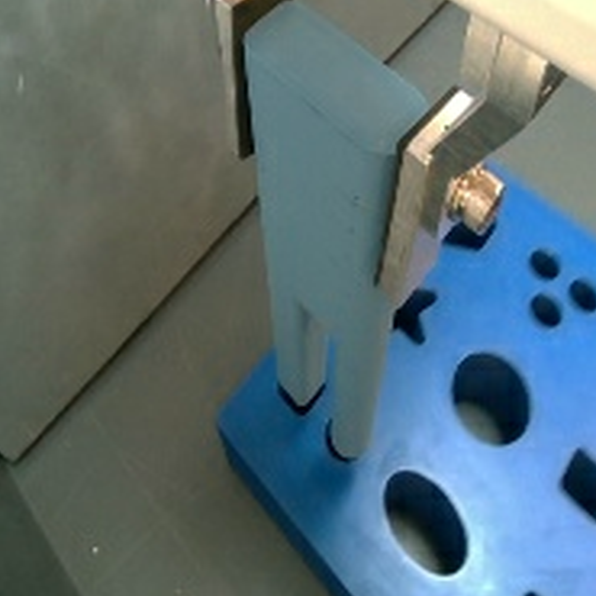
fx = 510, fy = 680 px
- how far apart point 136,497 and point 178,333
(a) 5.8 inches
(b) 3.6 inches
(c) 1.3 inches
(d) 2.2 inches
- b
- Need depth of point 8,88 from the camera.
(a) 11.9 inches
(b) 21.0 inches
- a
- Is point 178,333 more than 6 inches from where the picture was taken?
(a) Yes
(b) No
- a
